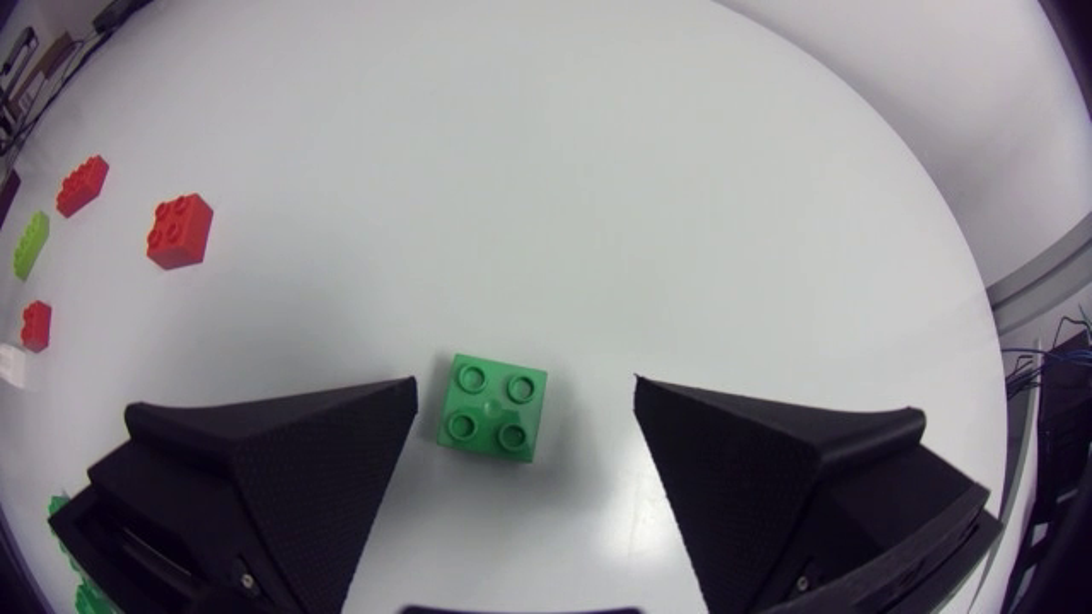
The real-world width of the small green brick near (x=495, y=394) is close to 3.1 centimetres.
